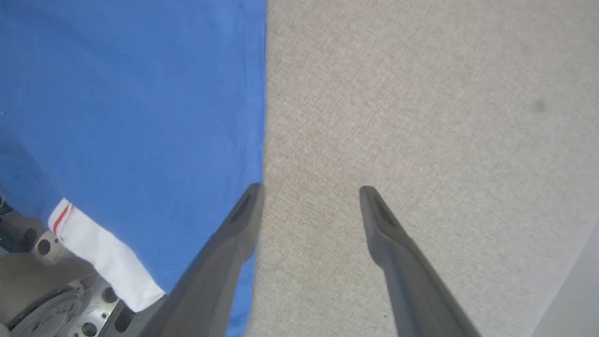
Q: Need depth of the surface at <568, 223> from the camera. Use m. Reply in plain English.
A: The depth of the surface at <568, 223> is 0.206 metres.
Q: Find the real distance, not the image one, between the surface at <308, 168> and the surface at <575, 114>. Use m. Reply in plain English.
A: A string stretched from the surface at <308, 168> to the surface at <575, 114> would measure 0.252 metres.
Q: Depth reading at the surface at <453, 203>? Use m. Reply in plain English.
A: The distance from the camera to the surface at <453, 203> is 0.199 metres.
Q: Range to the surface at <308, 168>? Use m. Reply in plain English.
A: The surface at <308, 168> appears at a camera distance of 0.194 metres.
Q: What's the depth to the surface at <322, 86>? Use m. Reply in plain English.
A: Judging by eye, the surface at <322, 86> is 0.194 metres from the camera.
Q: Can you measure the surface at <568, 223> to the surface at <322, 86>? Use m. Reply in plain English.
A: The actual distance between the surface at <568, 223> and the surface at <322, 86> is close to 0.252 metres.
